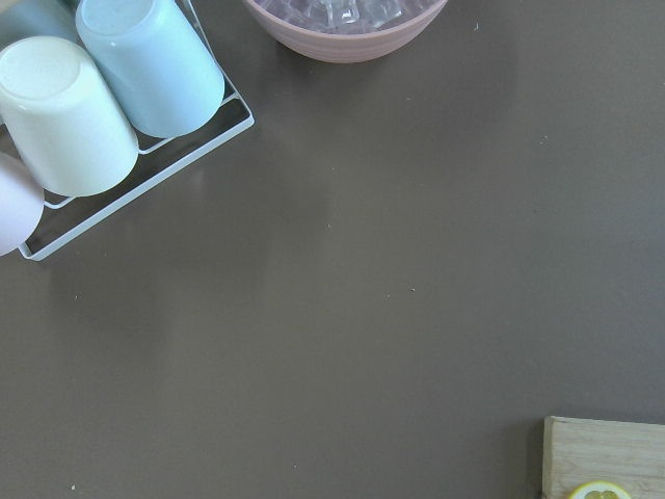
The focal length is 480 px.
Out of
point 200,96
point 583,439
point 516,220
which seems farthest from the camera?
point 516,220

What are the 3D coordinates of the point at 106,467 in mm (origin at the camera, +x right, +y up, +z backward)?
(-181, -172, -385)

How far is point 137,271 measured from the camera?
410 mm

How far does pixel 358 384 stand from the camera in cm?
39.7

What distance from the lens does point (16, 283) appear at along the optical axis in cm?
40.8

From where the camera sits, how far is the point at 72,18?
0.983 feet

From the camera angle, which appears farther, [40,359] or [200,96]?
[40,359]

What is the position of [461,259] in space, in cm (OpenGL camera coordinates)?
(11.0, -0.6, -41.4)

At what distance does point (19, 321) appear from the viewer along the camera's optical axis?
15.84 inches

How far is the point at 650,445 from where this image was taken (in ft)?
1.232

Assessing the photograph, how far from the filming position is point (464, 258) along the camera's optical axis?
41.4cm

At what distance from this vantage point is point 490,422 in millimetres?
393

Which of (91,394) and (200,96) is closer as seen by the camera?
(200,96)

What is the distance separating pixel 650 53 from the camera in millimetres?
446

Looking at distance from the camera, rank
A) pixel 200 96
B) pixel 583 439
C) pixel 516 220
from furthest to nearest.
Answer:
pixel 516 220 > pixel 583 439 > pixel 200 96

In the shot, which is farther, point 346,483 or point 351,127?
point 351,127

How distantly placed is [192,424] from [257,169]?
21.9 centimetres

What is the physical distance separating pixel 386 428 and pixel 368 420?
1.6cm

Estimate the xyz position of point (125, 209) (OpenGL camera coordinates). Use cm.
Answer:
(-18.0, 3.7, -41.8)

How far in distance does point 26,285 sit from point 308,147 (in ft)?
0.876

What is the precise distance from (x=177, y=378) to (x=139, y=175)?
17.7 cm

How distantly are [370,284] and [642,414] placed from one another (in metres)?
0.247

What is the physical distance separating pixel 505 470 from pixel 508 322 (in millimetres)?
118
